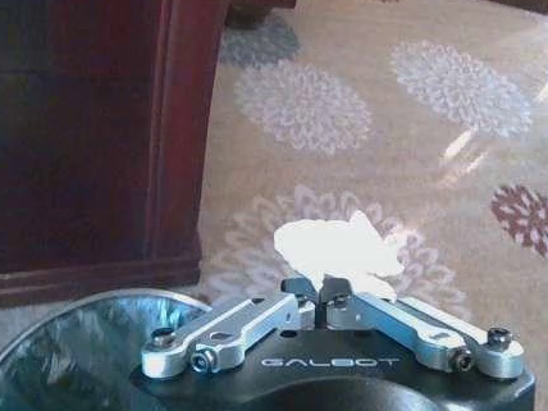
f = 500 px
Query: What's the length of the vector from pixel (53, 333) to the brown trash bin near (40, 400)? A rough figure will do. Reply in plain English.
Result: I get 0.06 metres.
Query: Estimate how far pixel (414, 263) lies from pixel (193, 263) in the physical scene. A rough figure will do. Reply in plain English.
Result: I'd say 0.40 metres.
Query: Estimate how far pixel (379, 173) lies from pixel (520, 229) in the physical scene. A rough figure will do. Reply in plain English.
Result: Close to 0.31 metres.
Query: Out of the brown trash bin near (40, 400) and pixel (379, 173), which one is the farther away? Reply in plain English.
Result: Pixel (379, 173) is deeper.
